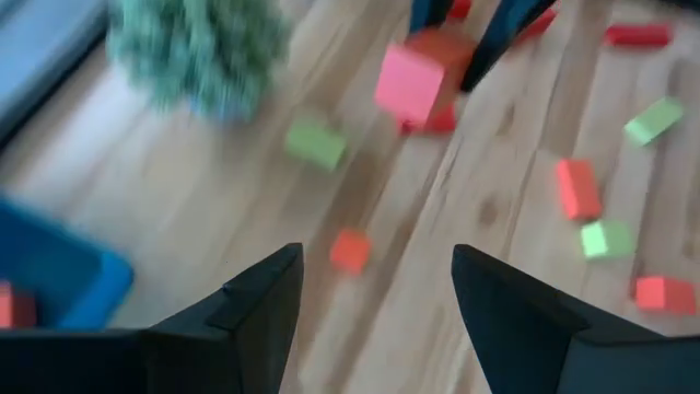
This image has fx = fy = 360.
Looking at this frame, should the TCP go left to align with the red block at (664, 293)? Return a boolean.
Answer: False
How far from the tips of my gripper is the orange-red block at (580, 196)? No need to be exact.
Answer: 35 centimeters
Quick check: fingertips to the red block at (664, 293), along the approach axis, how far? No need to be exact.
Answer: 18 centimeters
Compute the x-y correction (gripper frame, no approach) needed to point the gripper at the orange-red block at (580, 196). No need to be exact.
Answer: Right: 23 centimeters, down: 7 centimeters
